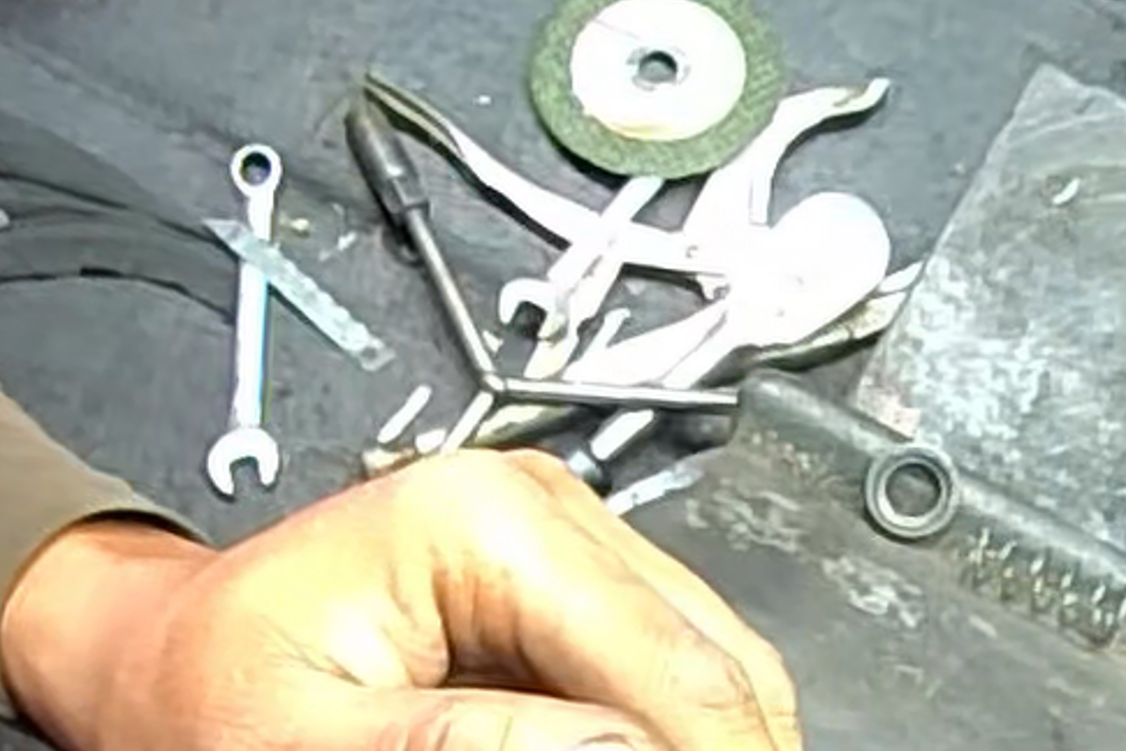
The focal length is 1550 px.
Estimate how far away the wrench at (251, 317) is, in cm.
61.1
